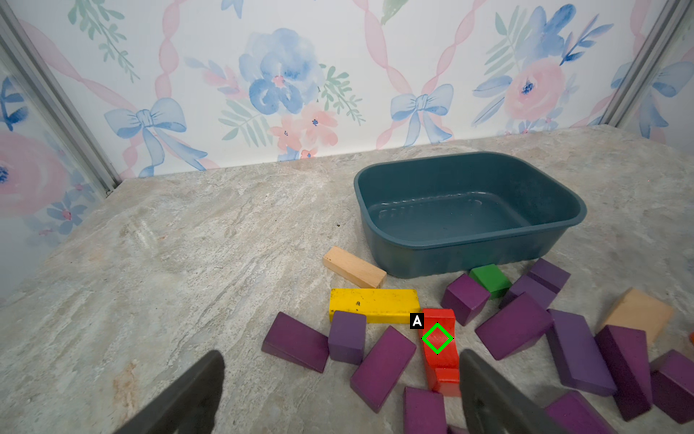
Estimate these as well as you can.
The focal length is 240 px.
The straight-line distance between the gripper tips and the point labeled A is 6.0 in.
